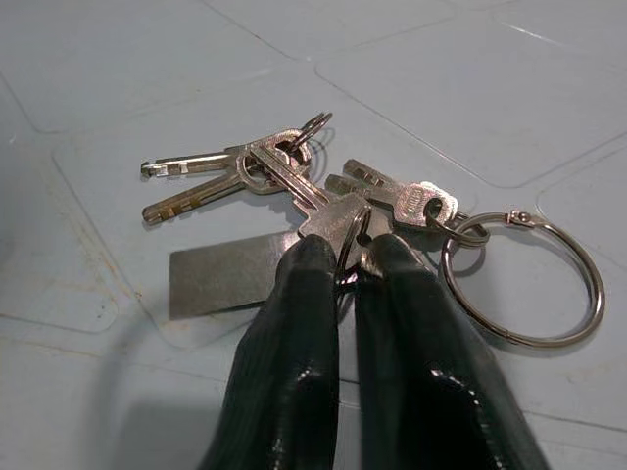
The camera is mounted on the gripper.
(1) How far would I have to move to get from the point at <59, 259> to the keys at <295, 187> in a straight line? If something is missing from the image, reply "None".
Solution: 3 in.
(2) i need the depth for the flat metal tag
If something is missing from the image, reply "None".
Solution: 4 in.
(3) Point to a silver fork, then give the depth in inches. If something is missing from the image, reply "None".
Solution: None
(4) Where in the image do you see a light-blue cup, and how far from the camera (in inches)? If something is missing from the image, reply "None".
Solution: None
